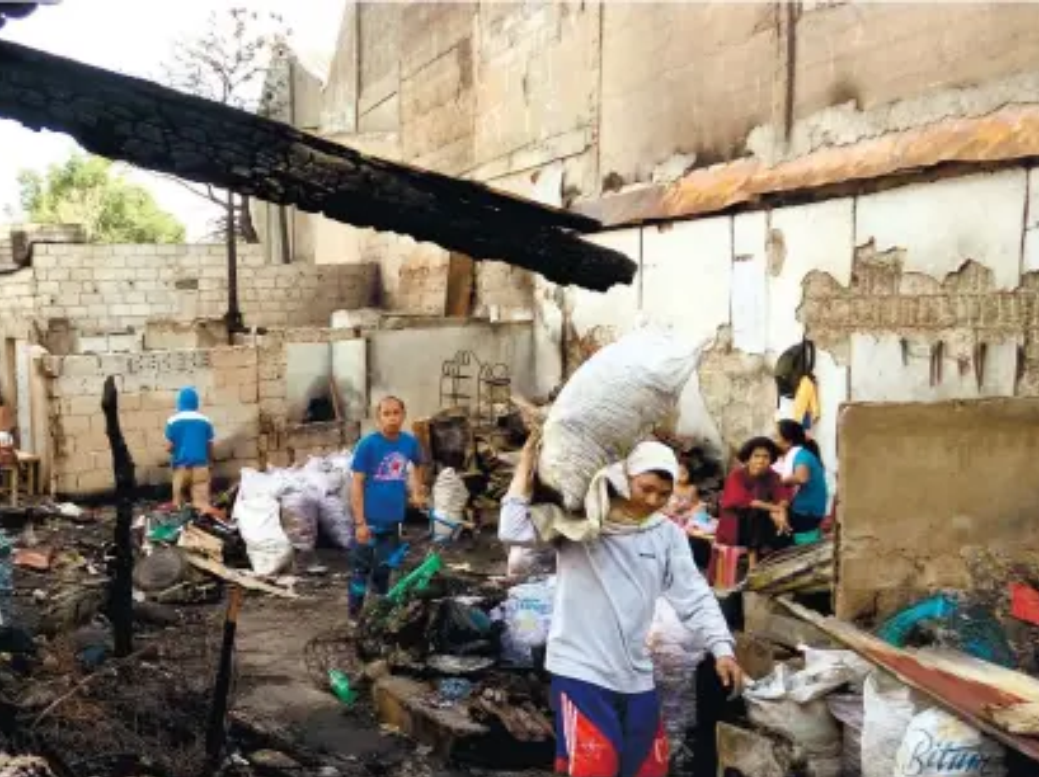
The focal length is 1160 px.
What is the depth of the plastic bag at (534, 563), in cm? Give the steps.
Endpoints: (506, 563), (555, 563)
Real size ≈ 30.8 cm
Size in the image = 555 - 506 = 49 px
Distance from the camera = focal length · real size / size in the image = 1160 · 30.8 / 49 = 729.1 cm
